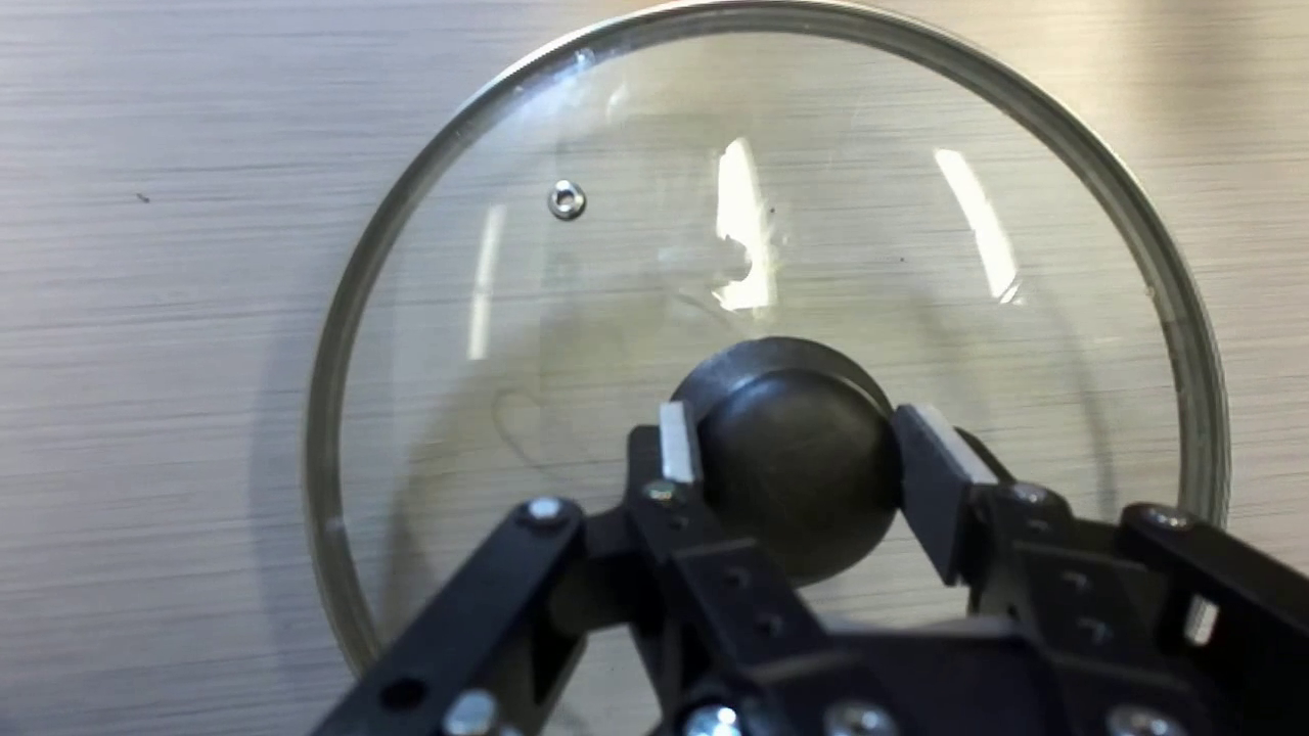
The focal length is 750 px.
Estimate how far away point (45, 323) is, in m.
0.222
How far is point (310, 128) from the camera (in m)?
0.233
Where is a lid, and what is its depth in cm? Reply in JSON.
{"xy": [748, 170], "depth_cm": 23.7}
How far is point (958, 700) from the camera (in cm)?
8.6
